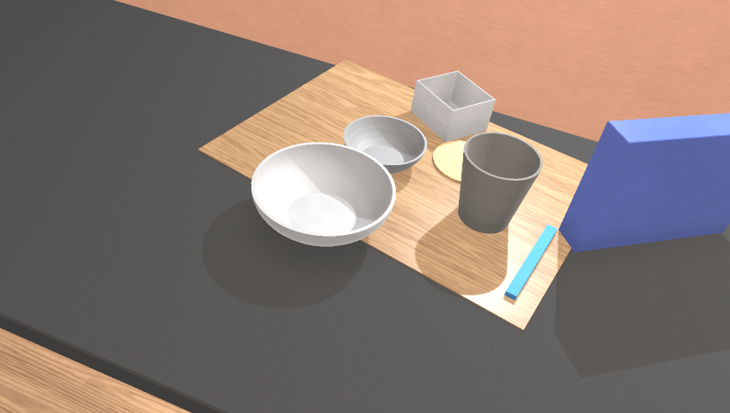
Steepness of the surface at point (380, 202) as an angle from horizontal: 51 deg
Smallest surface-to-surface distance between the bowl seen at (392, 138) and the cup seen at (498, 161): 6.4 centimetres
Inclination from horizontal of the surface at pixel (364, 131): 56 deg
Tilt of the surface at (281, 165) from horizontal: 63 deg
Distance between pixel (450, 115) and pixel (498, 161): 12.4 centimetres
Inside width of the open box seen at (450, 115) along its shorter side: 7.2 centimetres
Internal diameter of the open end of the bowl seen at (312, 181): 15.3 centimetres
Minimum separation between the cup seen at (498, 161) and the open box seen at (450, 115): 11.2 centimetres
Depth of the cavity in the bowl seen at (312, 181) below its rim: 4.6 centimetres
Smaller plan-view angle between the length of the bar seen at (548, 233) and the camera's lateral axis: 57 deg
